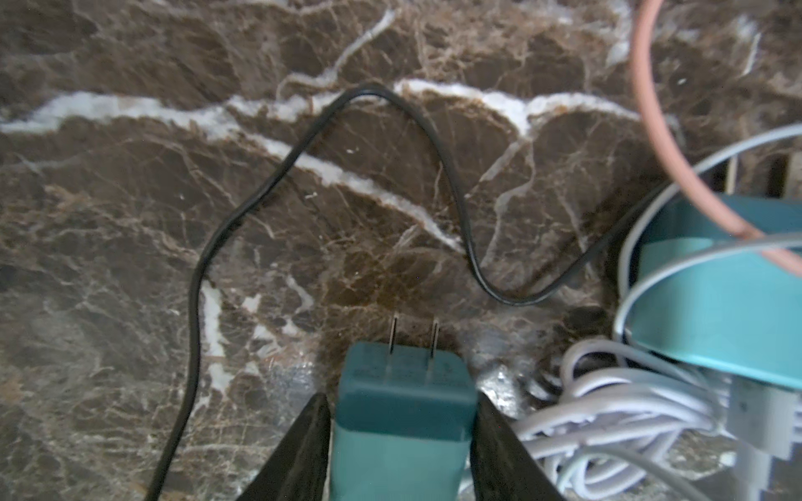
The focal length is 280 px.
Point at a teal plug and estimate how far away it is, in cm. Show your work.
Position in the image: (405, 416)
Endpoints: (336, 407), (474, 417)
Span in the image = sqrt((474 - 336)^2 + (417 - 407)^2) = 138 px
Physical span ≈ 3.9 cm
Distance from the camera = focal length * physical span / span in the image = 280 * 3.9 / 138 = 7.9 cm
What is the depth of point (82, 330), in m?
0.098
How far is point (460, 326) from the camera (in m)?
0.103
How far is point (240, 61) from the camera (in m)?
0.089
